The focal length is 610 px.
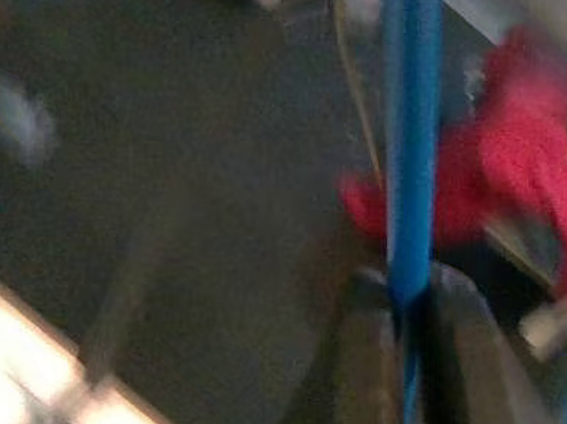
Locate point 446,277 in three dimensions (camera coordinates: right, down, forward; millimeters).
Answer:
(23, 9, 85)

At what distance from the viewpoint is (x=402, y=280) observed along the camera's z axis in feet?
0.283

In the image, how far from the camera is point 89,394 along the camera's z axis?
966 mm

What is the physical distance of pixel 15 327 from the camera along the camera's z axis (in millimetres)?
994

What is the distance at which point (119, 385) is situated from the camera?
39.10 inches

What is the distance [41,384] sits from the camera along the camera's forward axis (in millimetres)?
953

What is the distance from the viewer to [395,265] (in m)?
0.087

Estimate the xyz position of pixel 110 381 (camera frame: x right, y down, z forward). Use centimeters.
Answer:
(-26.5, 26.3, 99.2)

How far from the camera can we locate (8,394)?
92.6 centimetres

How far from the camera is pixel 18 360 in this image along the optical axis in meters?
0.963

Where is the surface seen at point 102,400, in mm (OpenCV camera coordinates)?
(-270, 286, 969)

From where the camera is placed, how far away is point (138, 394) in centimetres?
99.5
